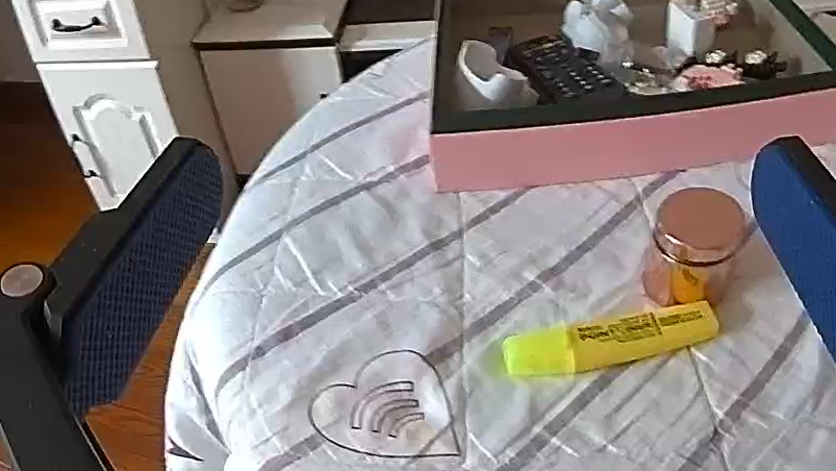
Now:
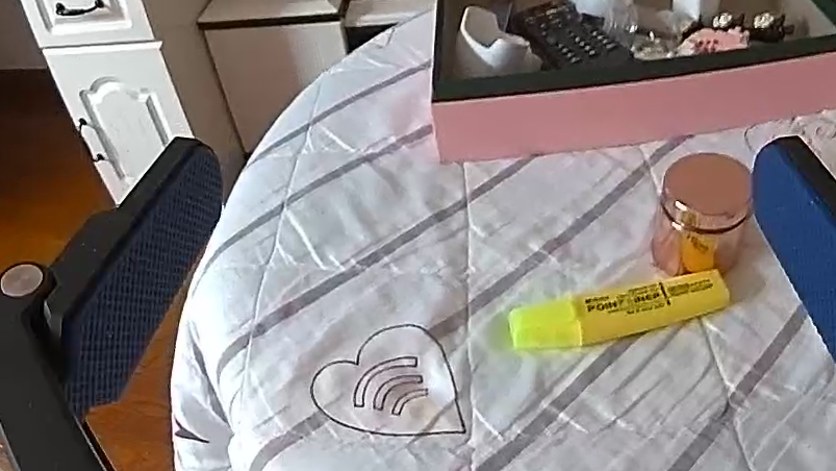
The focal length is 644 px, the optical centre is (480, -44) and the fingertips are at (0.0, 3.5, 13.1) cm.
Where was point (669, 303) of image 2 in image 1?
[660, 333]
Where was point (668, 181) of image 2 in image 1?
[661, 215]
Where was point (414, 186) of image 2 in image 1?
[412, 215]
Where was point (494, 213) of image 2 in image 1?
[489, 243]
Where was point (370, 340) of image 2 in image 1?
[367, 365]
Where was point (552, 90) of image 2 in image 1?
[548, 124]
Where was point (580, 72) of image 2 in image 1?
[576, 107]
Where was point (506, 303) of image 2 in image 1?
[501, 331]
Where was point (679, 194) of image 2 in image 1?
[671, 227]
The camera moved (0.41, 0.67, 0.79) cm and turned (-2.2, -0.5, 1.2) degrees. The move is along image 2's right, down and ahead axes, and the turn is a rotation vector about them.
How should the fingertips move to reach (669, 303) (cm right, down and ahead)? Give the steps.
In image 1: (660, 333)
Lens distortion: too large to triangulate
Depth by eye ≈ 25.2 cm
Right of the camera ≈ 8.6 cm
Down from the camera ≈ 15.7 cm
Offset = (right, down, depth) - fingertips = (8.6, 15.7, 25.2) - (0.0, 3.5, 13.1) = (8.6, 12.2, 12.1) cm
Between the fingers? no
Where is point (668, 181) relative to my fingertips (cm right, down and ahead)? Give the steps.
In image 1: (661, 215)
Lens distortion: too large to triangulate
Depth by eye ≈ 28.0 cm
Right of the camera ≈ 8.8 cm
Down from the camera ≈ 10.6 cm
Offset = (right, down, depth) - fingertips = (8.8, 10.6, 28.0) - (0.0, 3.5, 13.1) = (8.8, 7.1, 14.9) cm
Between the fingers? no
